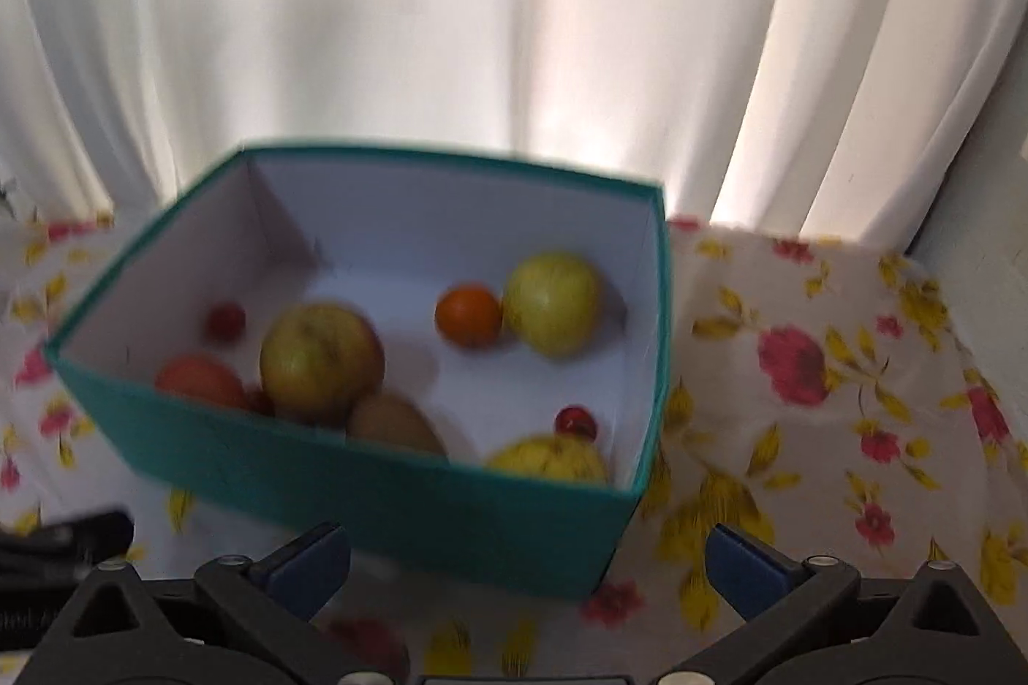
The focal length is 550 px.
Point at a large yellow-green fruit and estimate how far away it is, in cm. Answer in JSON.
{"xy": [552, 295], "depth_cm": 30.8}
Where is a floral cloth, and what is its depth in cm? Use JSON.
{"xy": [828, 417], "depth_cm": 32.8}
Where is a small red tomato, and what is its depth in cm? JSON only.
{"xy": [576, 421], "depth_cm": 29.1}
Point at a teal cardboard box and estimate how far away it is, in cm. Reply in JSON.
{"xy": [369, 229], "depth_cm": 35.4}
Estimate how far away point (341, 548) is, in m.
0.116
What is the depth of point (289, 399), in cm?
26.5
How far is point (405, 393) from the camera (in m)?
0.322
